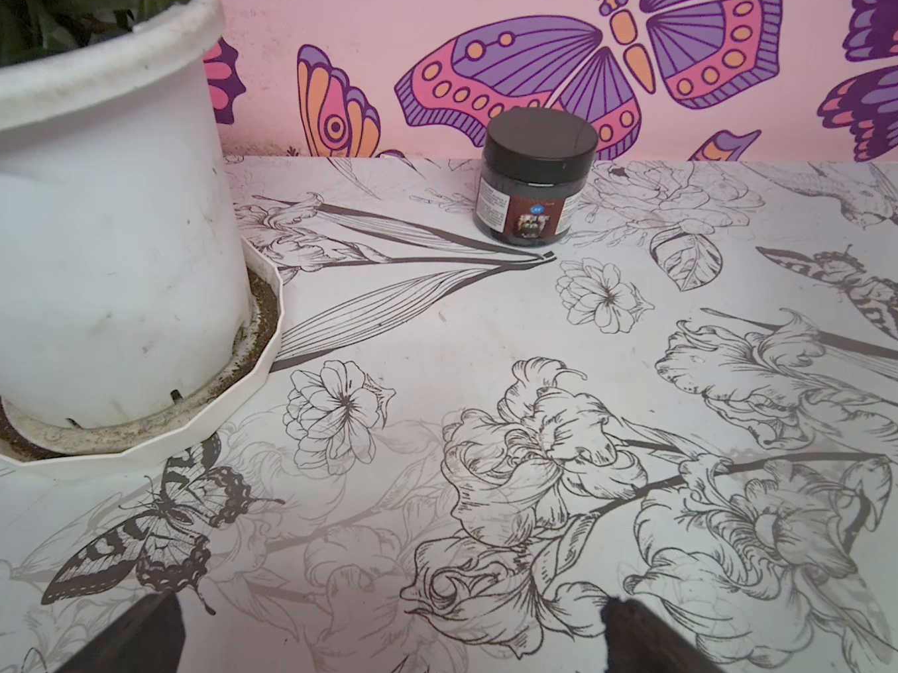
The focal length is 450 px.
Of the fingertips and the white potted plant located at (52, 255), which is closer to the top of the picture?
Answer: the white potted plant located at (52, 255)
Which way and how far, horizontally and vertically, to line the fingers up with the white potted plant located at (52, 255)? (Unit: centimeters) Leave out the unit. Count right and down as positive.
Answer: (-11.3, -5.3)
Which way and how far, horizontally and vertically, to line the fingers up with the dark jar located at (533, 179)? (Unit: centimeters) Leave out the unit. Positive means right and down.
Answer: (8.5, -6.3)
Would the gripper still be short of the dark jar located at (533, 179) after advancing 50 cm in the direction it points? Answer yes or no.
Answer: no
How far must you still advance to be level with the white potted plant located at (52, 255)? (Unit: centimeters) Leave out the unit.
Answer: 8.5
